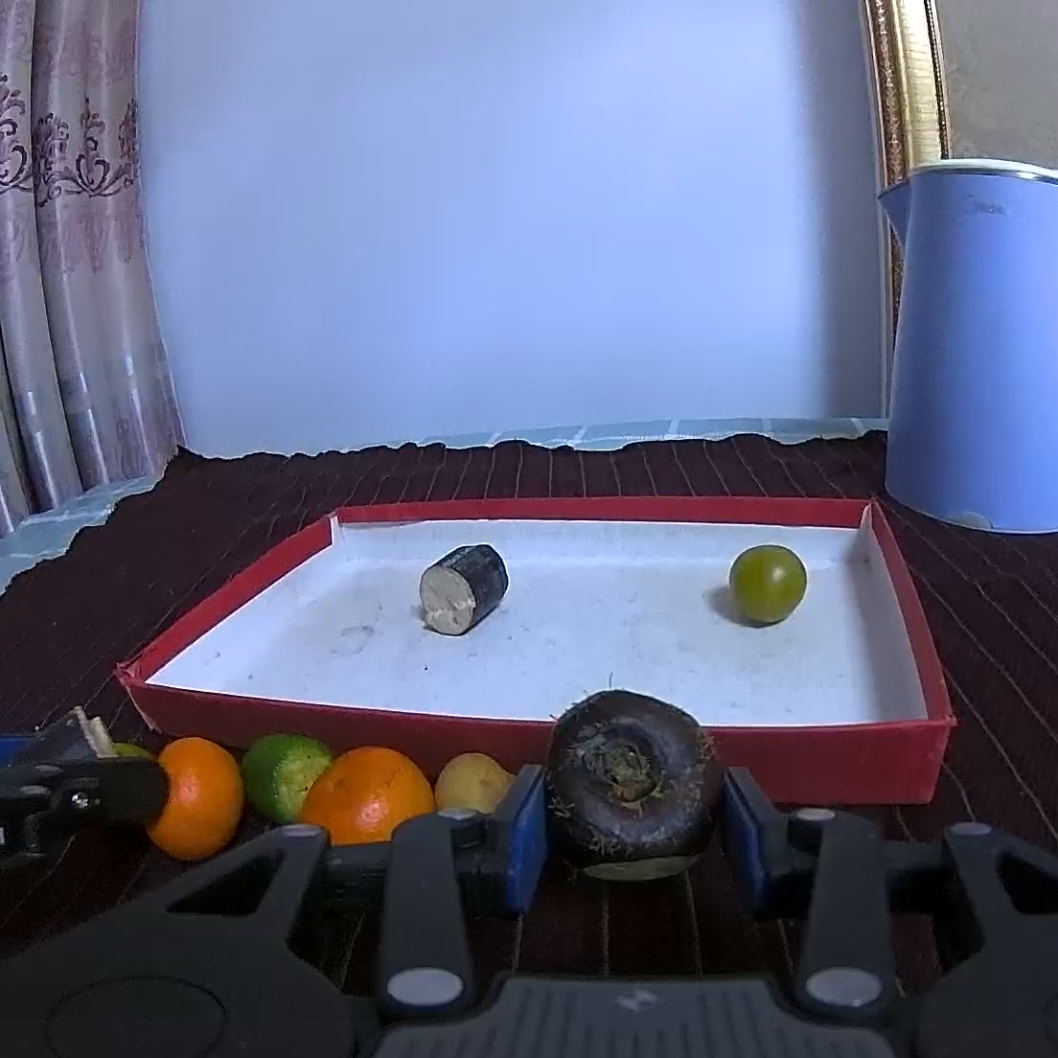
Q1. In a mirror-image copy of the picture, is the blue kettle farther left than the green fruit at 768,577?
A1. yes

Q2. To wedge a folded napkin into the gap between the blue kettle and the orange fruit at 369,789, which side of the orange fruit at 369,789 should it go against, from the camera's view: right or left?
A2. right

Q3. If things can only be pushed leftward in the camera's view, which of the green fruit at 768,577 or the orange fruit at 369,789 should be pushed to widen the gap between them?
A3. the orange fruit

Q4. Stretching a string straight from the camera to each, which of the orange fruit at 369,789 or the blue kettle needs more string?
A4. the blue kettle

